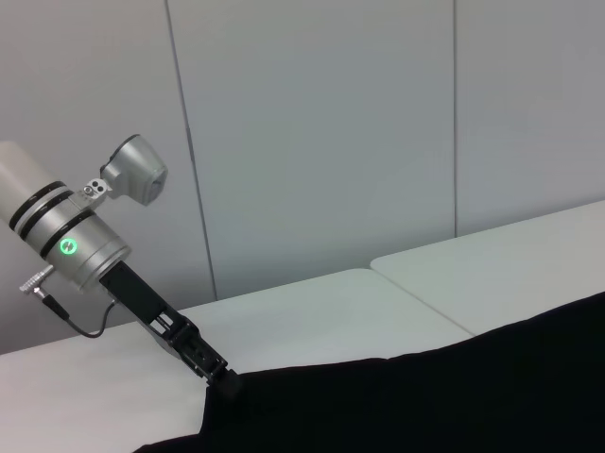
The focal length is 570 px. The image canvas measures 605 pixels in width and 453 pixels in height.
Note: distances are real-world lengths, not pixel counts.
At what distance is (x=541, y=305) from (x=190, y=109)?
507mm

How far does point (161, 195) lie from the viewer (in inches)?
31.31

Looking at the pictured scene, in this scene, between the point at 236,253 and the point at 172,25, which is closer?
the point at 172,25

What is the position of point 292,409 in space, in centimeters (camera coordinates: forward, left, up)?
(52.6, 1.4, -16.6)

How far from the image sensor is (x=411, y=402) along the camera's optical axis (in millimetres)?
520

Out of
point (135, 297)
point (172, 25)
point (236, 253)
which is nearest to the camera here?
point (135, 297)

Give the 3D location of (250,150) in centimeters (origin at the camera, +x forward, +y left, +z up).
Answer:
(81.0, 8.1, 11.0)

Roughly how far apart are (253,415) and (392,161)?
1.597 ft

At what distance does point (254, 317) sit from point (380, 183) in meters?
0.304

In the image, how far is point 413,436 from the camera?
0.475 meters

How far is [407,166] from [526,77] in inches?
9.14

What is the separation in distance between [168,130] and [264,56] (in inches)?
6.40

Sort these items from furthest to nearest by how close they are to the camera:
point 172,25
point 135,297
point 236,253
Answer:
point 236,253 > point 172,25 > point 135,297

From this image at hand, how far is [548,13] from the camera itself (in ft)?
2.887

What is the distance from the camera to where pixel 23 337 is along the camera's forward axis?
0.788 metres

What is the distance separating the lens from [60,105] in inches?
28.33

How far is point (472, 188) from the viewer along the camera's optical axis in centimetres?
94.3

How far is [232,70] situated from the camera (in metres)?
0.766

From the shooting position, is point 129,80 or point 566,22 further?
point 566,22

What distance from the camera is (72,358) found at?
2.203 ft

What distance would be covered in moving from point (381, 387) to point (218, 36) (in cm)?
48.4

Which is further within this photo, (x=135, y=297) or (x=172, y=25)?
(x=172, y=25)

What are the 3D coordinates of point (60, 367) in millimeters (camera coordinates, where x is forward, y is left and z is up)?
(652, 279, -158)
